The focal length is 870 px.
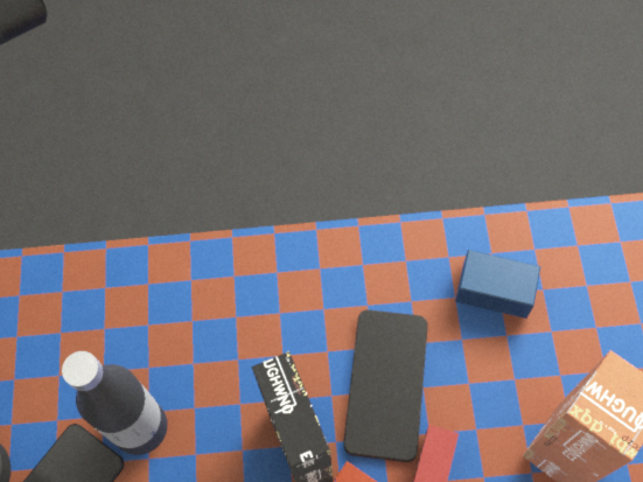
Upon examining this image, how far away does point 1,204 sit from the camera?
6.877 feet

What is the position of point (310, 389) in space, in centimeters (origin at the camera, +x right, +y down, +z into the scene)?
(-1.1, 16.1, 94.6)

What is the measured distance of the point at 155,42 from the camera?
7.477 ft

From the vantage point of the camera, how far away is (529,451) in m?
0.88

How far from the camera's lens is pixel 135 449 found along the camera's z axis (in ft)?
2.94

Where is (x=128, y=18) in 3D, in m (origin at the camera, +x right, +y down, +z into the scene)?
(-0.515, -0.596, 2.314)

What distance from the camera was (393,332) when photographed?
96.1 cm

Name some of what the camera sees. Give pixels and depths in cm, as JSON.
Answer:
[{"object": "block", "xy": [431, 476], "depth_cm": 86.9}, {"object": "bottle", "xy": [116, 404], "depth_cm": 77.8}]

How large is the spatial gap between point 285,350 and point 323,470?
18.0cm

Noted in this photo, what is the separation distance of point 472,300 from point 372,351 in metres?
0.12

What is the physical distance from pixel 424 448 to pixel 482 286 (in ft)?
0.61

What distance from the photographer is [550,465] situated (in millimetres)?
870

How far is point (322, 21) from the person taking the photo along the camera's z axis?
2292mm

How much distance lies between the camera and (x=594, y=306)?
97.5cm
